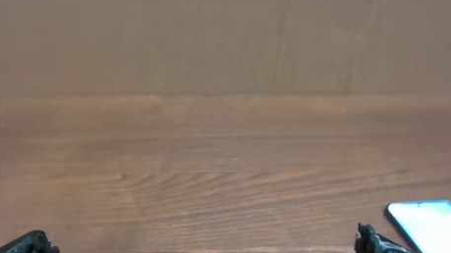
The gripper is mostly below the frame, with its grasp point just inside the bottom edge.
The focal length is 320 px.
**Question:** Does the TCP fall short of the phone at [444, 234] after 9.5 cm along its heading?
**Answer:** yes

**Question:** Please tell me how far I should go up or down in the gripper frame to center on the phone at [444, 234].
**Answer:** In gripper coordinates, the vertical correction needed to align with the phone at [444, 234] is 15.6 cm down.

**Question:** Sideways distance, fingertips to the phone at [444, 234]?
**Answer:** 23.8 cm right to line up with the phone at [444, 234].

